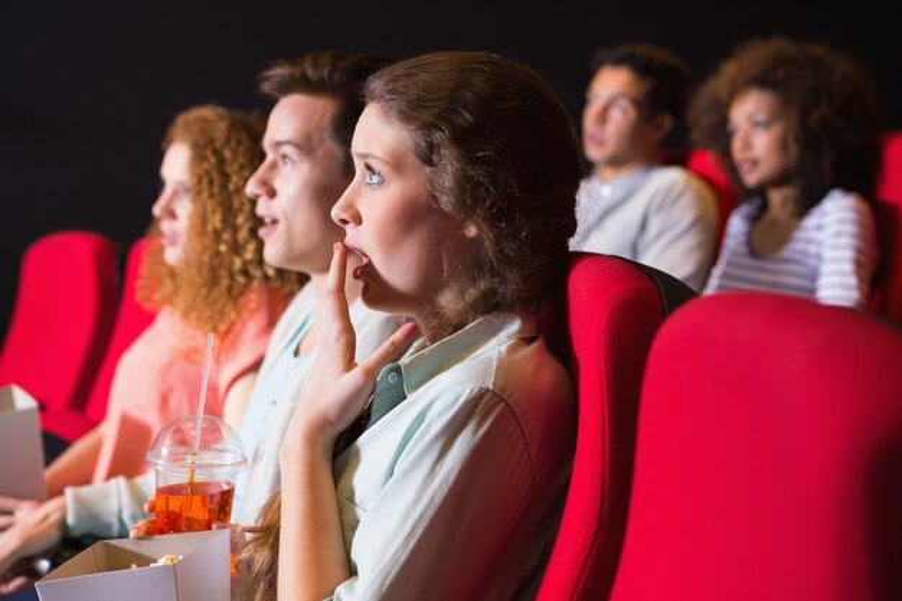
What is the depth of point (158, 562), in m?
1.081
